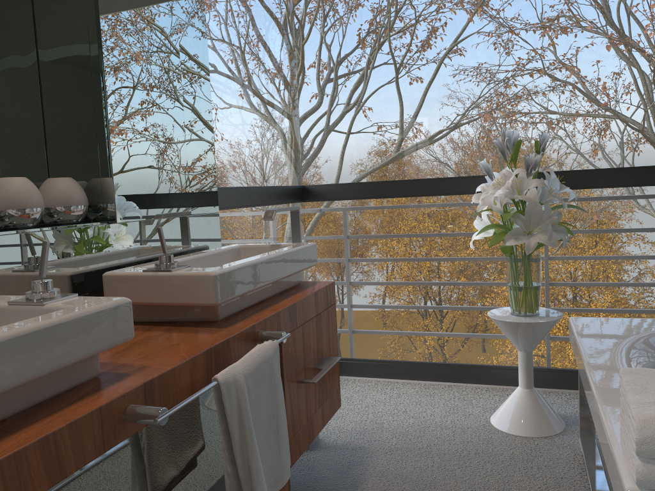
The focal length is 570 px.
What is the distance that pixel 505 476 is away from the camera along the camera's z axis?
2.02 metres

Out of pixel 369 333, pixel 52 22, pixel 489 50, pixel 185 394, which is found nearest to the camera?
pixel 185 394

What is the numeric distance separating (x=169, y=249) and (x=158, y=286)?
18.3 inches

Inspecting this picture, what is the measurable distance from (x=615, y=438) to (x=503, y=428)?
1.28 metres

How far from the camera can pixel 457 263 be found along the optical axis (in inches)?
1932

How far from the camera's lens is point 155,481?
1.16m

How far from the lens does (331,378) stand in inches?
81.0

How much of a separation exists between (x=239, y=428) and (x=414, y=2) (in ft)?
16.0

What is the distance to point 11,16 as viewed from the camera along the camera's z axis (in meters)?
1.60

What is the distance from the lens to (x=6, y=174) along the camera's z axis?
1.57 m

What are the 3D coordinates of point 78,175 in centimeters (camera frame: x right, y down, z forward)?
(-74, -19, 168)

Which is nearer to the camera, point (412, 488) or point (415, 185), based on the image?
point (412, 488)

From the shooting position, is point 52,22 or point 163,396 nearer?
point 163,396

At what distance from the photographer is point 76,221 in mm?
1587

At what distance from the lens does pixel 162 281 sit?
1.47 m

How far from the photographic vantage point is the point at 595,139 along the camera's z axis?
168 inches

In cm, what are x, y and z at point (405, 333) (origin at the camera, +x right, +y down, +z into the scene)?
(97, 117, 710)

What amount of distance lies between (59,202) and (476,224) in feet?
5.34

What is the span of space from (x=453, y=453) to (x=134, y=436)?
1.48 meters

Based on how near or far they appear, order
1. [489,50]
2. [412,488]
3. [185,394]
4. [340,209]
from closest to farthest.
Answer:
[185,394] < [412,488] < [489,50] < [340,209]

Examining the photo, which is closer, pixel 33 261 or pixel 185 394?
pixel 185 394

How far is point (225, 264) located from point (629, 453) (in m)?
1.03

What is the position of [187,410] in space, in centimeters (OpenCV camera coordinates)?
(-31, 38, 127)
